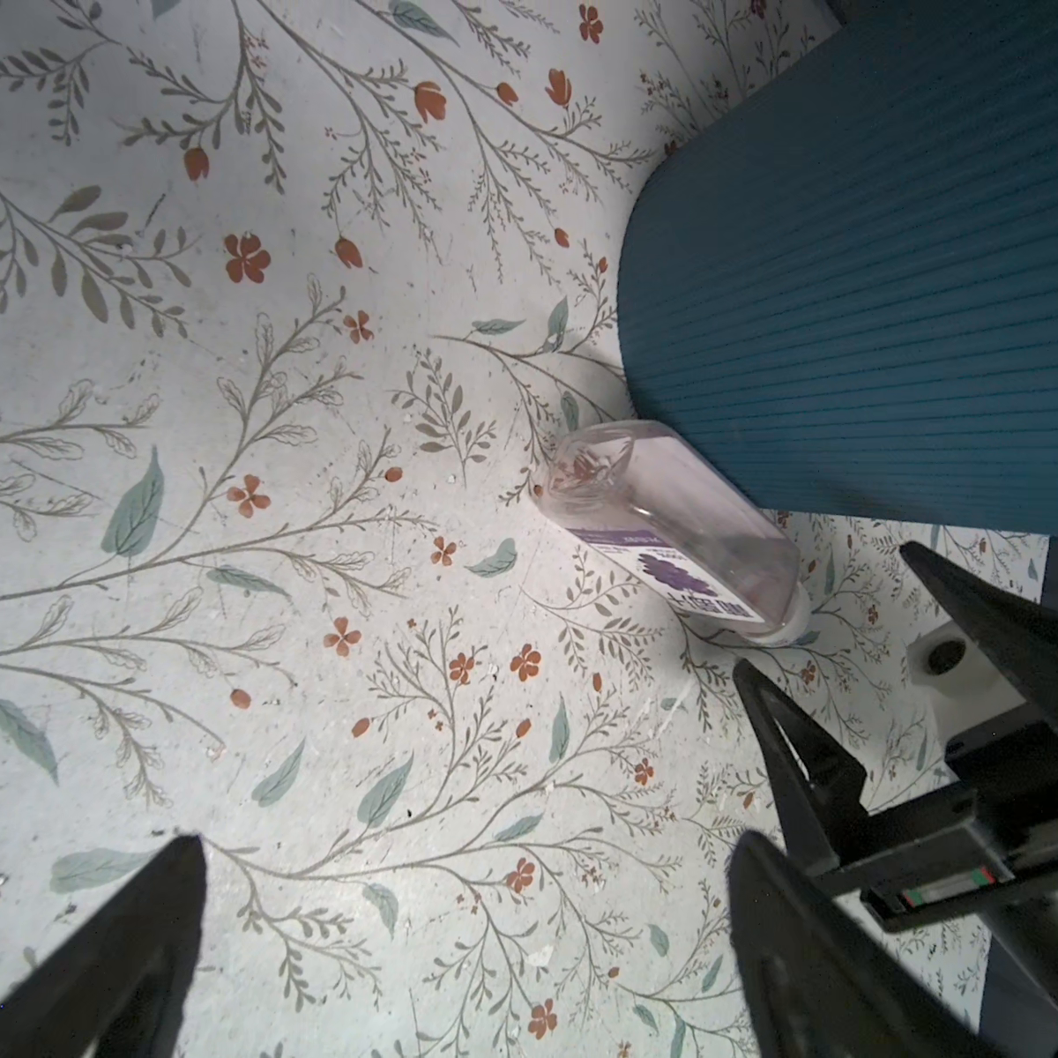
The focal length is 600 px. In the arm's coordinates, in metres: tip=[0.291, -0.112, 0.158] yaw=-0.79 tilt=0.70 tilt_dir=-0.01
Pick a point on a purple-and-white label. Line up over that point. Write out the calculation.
Purple-and-white label: pixel (637, 548)
Spot straight below the gripper: (253, 679)
Offset right in the picture ~ 0.155 m
Offset up in the picture ~ 0.044 m
Picture right, in the arm's axes = (cos(yaw), sin(yaw)) = (cos(-0.79), sin(-0.79)) = (0.704, -0.710)
Picture up, in the arm's axes = (-sin(yaw), cos(yaw)) = (0.710, 0.704)
Move = offset right * picture right + offset up * picture up = 0.155 * (0.704, -0.710) + 0.044 * (0.710, 0.704) = (0.140, -0.079) m
Goal = tip + move = (0.291, -0.112) + (0.140, -0.079) = (0.431, -0.191) m
Length of the move = sqrt(0.140**2 + (-0.079)**2) = 0.161 m
Lined up before moving (within 0.02 m)? 0.161 >= 0.02, so no
